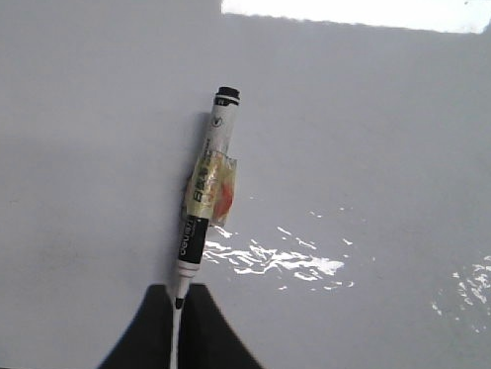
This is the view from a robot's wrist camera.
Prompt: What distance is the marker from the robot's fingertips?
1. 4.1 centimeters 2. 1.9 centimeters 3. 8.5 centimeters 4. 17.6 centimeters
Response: 4.

